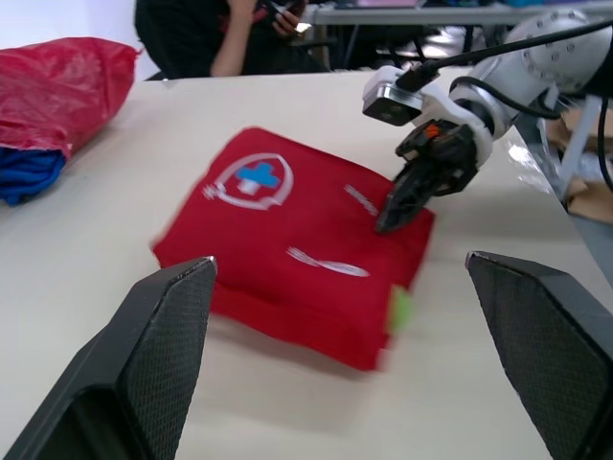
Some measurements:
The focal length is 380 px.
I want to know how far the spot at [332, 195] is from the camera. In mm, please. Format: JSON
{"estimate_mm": 287}
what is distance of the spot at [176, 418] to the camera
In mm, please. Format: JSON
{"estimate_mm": 72}
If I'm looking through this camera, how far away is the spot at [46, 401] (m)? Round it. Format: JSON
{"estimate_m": 0.06}
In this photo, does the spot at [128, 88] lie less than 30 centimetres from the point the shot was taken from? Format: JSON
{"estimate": false}
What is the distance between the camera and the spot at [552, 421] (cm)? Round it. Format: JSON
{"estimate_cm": 7}
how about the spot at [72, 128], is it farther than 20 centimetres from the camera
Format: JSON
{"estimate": true}
